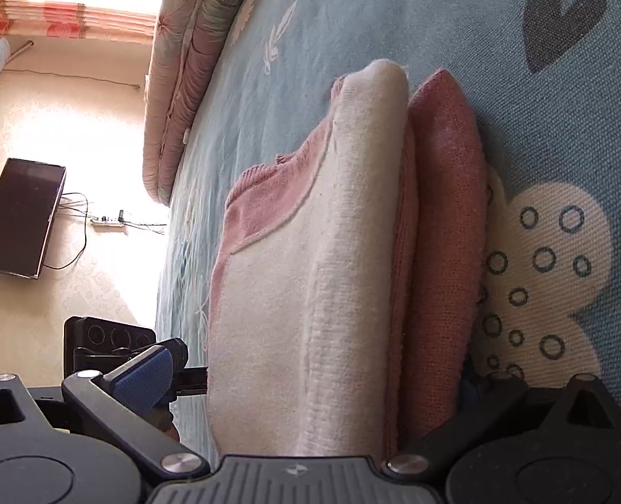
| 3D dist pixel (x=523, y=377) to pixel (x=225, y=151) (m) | 0.59 |
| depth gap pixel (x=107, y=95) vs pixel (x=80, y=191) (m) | 0.35 |
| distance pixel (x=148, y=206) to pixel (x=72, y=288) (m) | 0.71 |
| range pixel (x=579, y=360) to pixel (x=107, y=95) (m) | 3.06 |
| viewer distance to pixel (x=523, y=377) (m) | 0.11 |
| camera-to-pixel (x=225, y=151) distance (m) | 0.61 |
